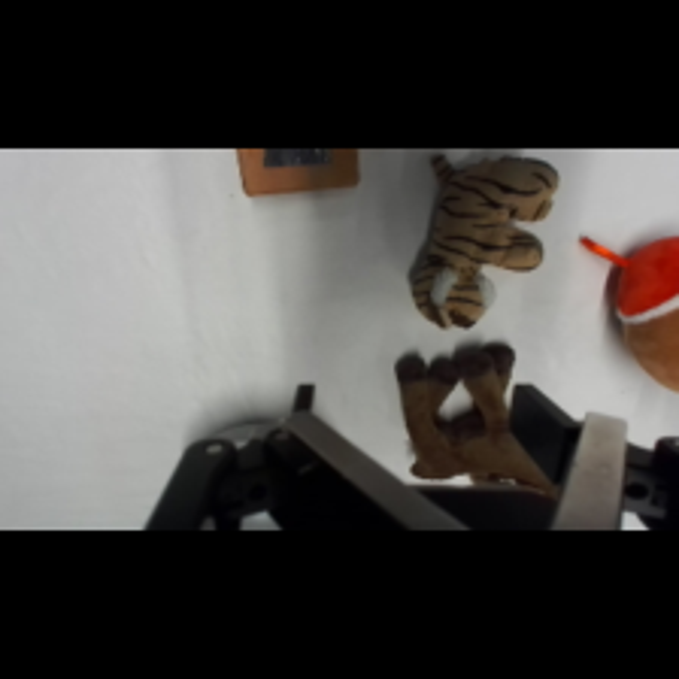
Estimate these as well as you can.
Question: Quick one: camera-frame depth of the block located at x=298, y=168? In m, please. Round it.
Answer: 0.28 m

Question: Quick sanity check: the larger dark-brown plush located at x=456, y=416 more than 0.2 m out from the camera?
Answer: yes

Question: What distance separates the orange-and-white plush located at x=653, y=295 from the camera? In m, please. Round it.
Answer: 0.30 m

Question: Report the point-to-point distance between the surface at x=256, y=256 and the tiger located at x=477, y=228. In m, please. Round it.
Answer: 0.19 m

